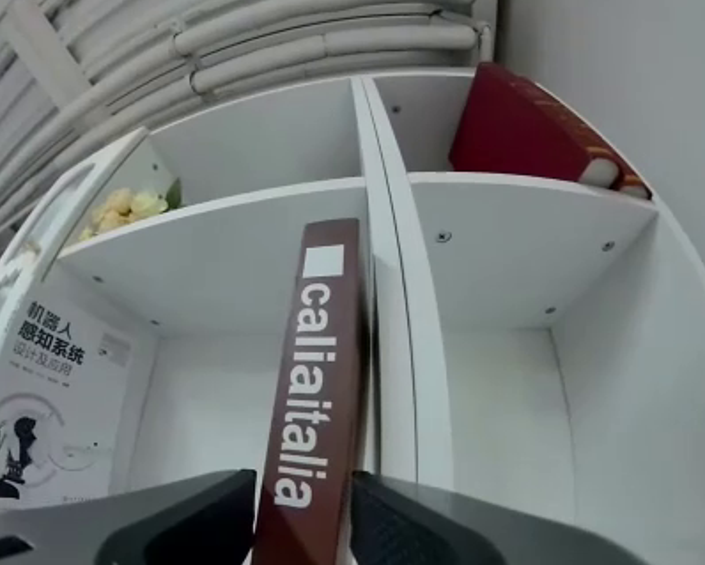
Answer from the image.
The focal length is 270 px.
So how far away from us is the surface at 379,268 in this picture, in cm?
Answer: Somewhere near 15.4 cm.
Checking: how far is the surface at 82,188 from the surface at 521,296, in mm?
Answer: Best guess: 648 mm.
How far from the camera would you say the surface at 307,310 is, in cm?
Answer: 11.7 cm from the camera.
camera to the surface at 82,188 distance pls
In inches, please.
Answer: That's 11.7 in.
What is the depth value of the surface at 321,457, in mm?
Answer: The depth is 86 mm.
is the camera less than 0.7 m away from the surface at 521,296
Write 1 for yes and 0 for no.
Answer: 1
